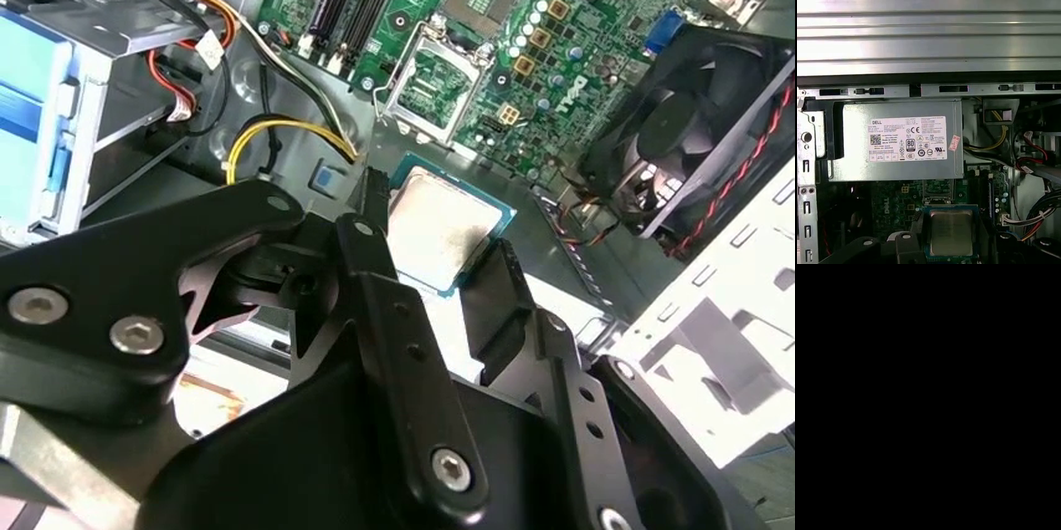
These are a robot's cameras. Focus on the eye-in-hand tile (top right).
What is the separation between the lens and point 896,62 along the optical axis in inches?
14.73

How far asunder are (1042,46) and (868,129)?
0.331m

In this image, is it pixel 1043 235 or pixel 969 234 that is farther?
pixel 1043 235

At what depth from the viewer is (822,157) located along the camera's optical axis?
0.207 metres

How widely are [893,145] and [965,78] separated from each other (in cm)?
9.5

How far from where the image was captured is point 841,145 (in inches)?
8.53

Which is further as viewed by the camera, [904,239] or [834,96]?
[834,96]

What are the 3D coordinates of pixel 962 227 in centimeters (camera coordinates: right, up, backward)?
(2.3, -6.5, -14.6)

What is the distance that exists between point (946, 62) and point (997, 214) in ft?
0.870

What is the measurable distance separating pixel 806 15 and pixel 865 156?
0.312 meters

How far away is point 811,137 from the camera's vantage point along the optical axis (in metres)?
0.204

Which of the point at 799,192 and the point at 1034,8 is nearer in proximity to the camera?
the point at 799,192

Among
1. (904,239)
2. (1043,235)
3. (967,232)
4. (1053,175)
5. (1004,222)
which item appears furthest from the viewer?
(1043,235)

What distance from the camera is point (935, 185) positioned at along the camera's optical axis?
1.166ft

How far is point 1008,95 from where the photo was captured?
207 millimetres

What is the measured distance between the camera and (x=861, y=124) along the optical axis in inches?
8.51

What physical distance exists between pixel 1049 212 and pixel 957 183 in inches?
5.48

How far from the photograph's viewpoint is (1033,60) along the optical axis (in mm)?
368

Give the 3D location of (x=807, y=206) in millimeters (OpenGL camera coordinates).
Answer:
(-112, -68, -202)

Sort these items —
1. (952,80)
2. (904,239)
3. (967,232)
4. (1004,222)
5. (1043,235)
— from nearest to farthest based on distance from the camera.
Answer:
(904,239) < (967,232) < (952,80) < (1004,222) < (1043,235)

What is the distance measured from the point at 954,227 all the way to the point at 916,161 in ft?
0.269

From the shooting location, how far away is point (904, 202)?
1.166 feet

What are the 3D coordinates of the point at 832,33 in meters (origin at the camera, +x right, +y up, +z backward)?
(-0.164, 0.168, -0.377)
